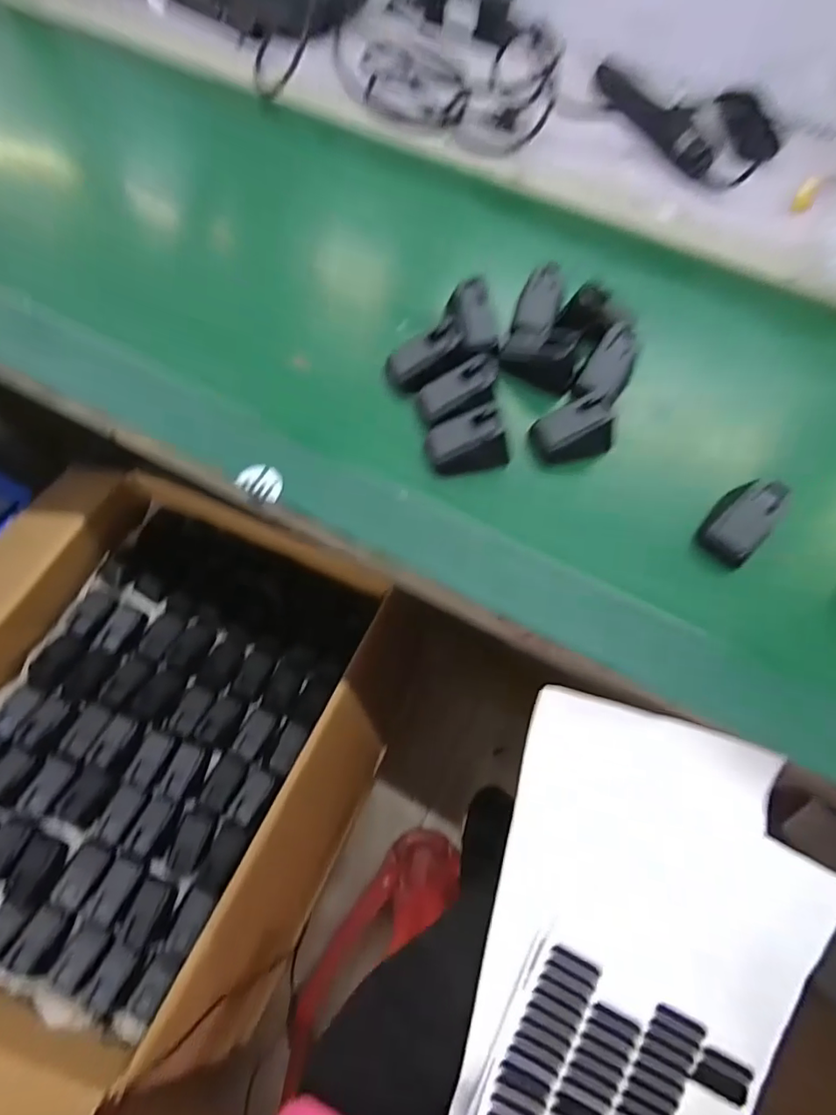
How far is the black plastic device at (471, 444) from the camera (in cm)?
43.6
